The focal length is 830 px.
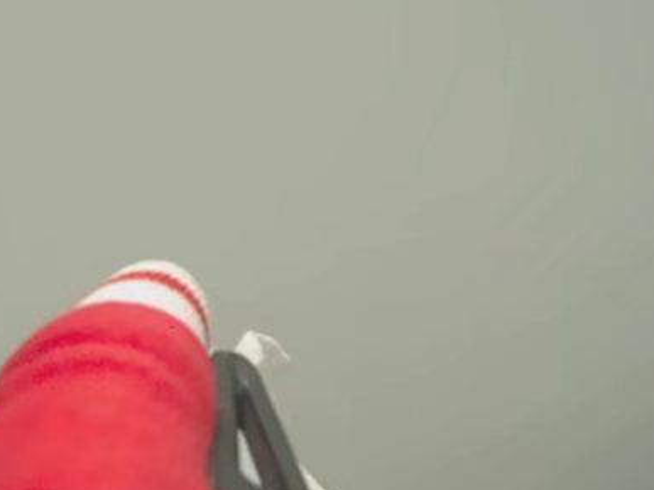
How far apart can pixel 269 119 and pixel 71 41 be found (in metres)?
0.164

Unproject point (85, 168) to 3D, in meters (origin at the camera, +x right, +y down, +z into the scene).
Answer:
(-0.198, -0.064, 0.663)

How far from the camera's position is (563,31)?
0.627m

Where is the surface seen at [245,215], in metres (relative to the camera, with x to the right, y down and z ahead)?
(-0.067, -0.024, 0.675)

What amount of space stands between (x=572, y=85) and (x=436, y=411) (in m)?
0.282

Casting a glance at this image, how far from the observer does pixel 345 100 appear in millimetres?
644

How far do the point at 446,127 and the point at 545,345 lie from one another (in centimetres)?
19.8

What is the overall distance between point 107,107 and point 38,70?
0.062 metres

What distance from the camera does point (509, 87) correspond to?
2.100ft

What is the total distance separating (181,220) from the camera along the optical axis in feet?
2.220

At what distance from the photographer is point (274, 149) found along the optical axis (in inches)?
25.85

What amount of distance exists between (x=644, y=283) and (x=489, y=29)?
23.1 cm

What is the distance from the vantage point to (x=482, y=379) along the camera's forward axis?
721 millimetres

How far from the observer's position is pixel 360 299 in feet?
2.292

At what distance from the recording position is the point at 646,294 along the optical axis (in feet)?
2.269

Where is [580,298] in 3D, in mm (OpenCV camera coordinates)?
(193, 44, 694)

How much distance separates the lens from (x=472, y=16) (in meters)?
0.624
